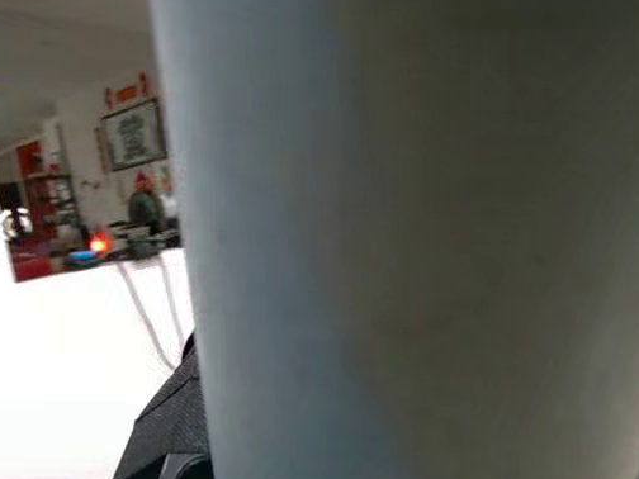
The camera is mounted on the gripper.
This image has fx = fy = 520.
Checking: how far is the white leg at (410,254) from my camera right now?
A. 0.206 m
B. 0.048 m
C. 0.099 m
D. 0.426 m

B.

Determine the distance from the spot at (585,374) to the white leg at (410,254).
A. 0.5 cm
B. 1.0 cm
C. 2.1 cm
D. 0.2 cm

C.

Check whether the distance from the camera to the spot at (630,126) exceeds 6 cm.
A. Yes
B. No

B.

